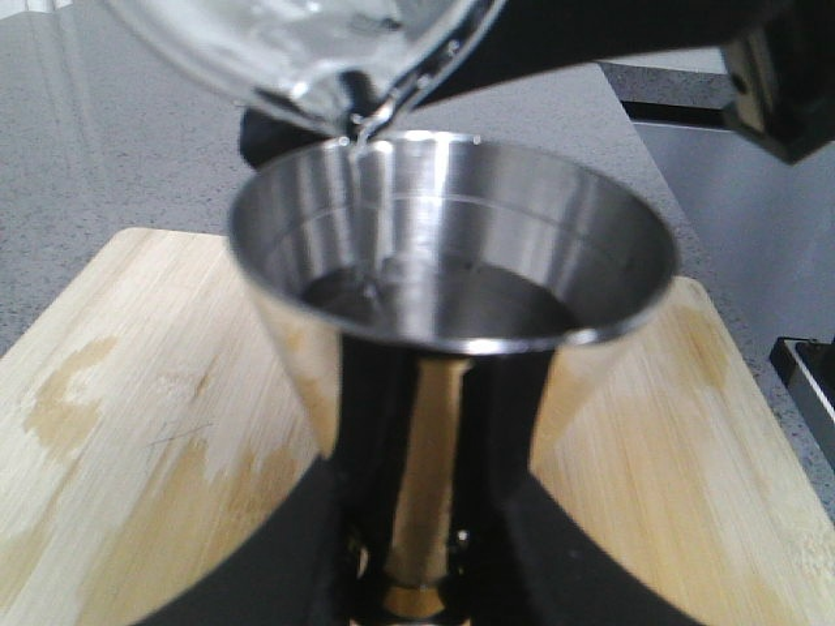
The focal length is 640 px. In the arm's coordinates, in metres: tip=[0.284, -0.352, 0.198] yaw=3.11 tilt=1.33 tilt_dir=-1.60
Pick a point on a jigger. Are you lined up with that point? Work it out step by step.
Jigger: at (450, 307)
Spot straight below the gripper: (415, 469)
Gap right in the image ≈ 0.004 m
Gap up in the image ≈ -0.002 m
Image right, in the arm's axes = (cos(yaw), sin(yaw)) = (cos(3.11), sin(3.11)) = (-1.000, 0.032)
Image up, in the arm's axes = (-sin(yaw), cos(yaw)) = (-0.032, -1.000)
Move = gap right * image right + gap up * image up = 0.004 * (-1.000, 0.032) + (-0.002) * (-0.032, -1.000) = (-0.004, 0.002) m
Target = tip + move = (0.284, -0.352) + (-0.004, 0.002) = (0.280, -0.350) m
Distance to move = sqrt((-0.004)^2 + 0.002^2) = 0.004 m
Lined up (within 0.02 m)? 0.004 < 0.02, so yes
